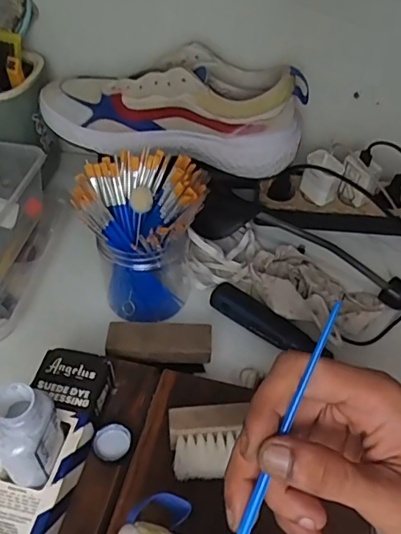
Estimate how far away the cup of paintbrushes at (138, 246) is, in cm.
50.0
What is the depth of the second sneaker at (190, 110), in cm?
56.6
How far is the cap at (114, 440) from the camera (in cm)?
38.5
